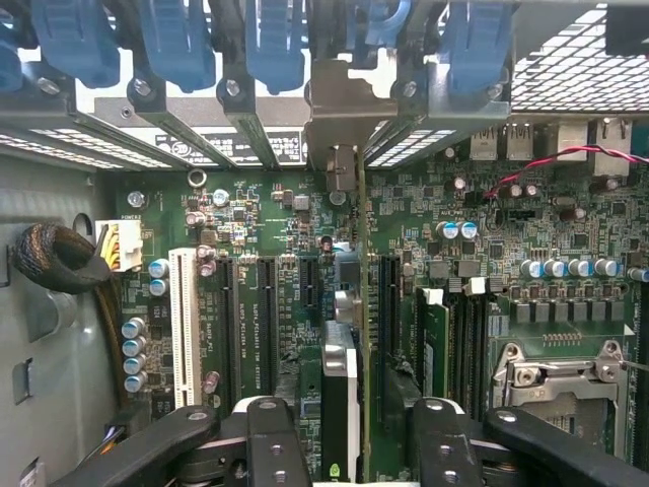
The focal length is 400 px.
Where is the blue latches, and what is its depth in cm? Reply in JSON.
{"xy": [274, 40], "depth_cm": 7.9}
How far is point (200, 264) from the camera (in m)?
0.197
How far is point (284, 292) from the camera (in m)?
0.205
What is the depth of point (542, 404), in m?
0.213
